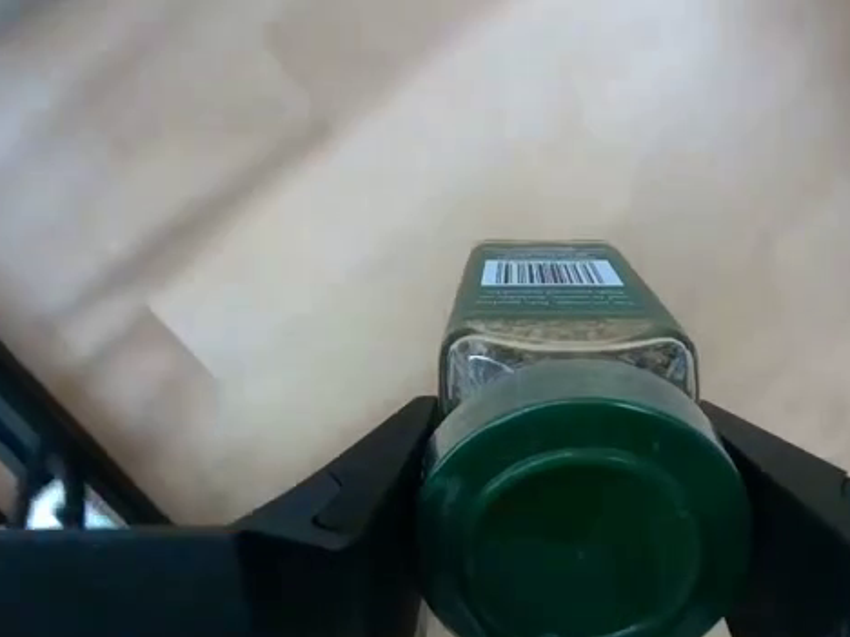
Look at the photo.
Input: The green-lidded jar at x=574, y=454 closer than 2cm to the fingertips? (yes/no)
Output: No.
